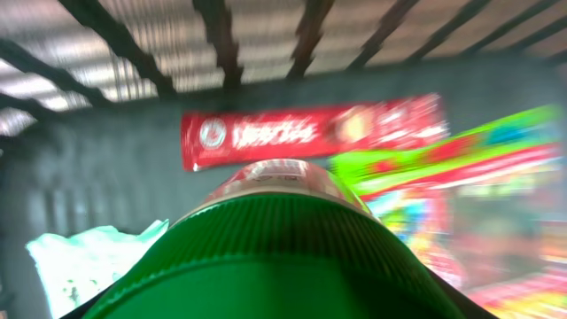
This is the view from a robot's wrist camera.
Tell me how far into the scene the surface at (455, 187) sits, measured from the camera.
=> 156 mm.
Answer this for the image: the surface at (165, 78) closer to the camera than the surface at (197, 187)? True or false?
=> True.
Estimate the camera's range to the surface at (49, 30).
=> 92 mm.
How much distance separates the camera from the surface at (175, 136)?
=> 172 mm.
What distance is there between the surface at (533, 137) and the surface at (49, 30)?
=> 240 mm.
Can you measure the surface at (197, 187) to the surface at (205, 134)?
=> 33 mm.
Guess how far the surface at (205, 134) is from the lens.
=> 166 mm.
